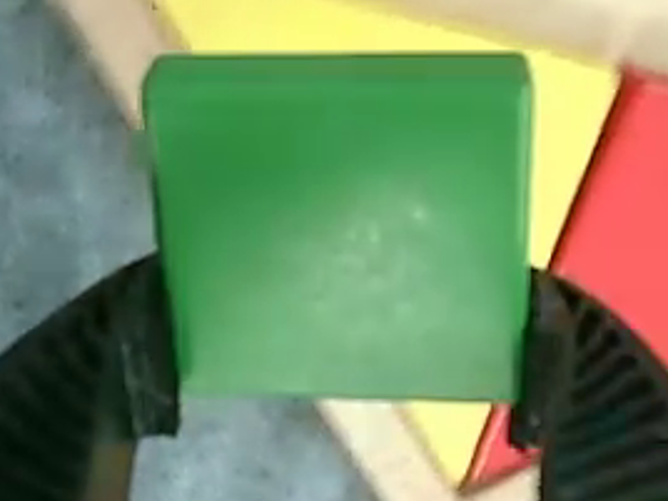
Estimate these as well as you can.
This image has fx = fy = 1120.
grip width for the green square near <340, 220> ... 3.6cm
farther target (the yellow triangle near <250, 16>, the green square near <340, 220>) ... The yellow triangle
